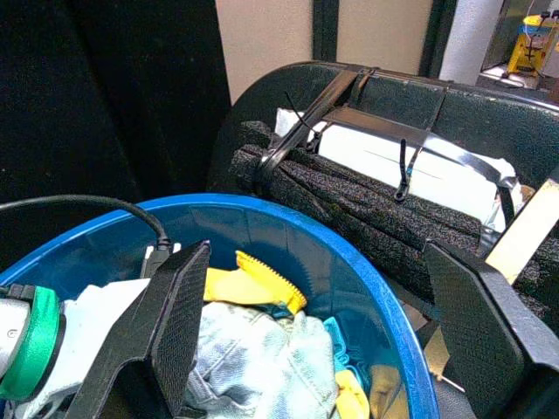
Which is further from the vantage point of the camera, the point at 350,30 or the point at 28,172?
the point at 350,30

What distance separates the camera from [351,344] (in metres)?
0.263

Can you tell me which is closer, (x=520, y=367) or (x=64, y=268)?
(x=520, y=367)

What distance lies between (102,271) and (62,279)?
1.20 inches

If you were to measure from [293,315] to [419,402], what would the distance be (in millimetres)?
147

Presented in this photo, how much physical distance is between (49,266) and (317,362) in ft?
0.733

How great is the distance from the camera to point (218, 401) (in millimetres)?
252

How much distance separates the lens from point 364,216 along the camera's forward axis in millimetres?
244

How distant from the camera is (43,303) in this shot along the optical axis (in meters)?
0.184

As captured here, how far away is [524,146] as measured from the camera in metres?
0.241

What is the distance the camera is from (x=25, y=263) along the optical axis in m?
0.273

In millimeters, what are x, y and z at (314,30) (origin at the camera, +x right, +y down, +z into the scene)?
(76, -381, 766)

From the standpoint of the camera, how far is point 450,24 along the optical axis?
0.908 m

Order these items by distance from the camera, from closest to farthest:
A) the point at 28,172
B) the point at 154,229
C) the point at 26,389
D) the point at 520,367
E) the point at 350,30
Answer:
1. the point at 520,367
2. the point at 26,389
3. the point at 154,229
4. the point at 28,172
5. the point at 350,30

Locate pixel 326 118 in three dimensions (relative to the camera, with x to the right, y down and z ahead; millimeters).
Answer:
(38, -72, 293)

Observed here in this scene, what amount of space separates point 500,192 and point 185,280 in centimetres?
21.4

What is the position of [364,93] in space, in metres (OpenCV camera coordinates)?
(0.073, -0.096, 0.305)

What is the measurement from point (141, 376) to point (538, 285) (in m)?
0.213

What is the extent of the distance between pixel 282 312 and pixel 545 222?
0.658ft

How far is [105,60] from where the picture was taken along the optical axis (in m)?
0.336

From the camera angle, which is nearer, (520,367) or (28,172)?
(520,367)

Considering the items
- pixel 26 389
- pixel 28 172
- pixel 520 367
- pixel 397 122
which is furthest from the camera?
pixel 28 172

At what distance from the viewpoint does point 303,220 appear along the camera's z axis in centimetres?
26.6
